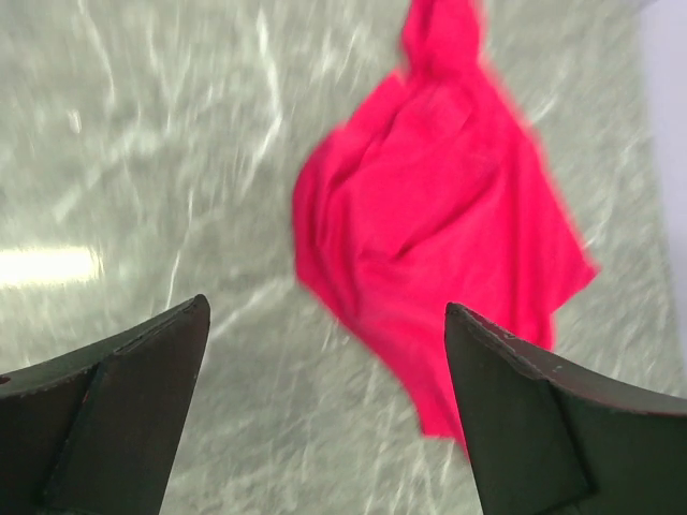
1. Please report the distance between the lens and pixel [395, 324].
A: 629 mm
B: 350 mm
B
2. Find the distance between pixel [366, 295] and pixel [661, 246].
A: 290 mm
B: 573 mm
B
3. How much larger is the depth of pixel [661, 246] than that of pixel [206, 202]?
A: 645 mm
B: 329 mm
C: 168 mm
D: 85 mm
B
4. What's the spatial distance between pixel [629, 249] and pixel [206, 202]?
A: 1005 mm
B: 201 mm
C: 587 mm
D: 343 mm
C
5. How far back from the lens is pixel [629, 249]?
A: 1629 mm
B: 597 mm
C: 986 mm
B
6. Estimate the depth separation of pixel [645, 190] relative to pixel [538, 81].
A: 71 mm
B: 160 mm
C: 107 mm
C
